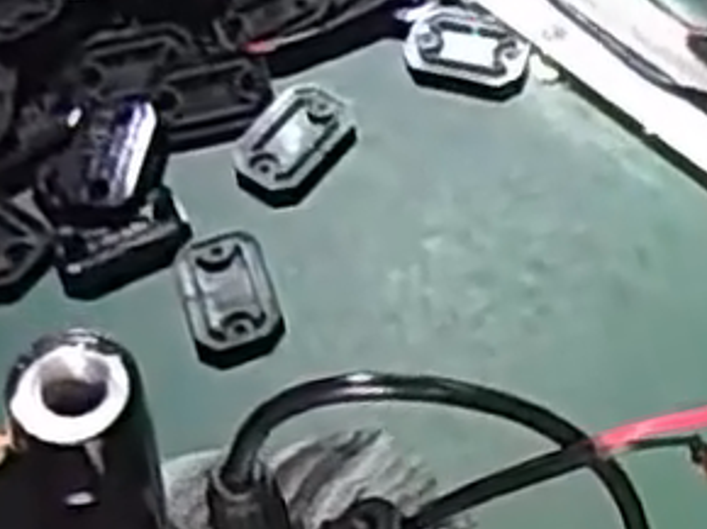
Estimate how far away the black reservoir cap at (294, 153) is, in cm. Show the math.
Endpoints: (336, 95), (249, 193)
Actual size ≈ 4.4 cm
Size in pixels = √((336 − 249)² + (193 − 95)²) = 131 px
Focal length ≈ 1530 px
Depth = focal length × actual size / size in pixels = 1530 × 4.4 / 131 = 51.4 cm
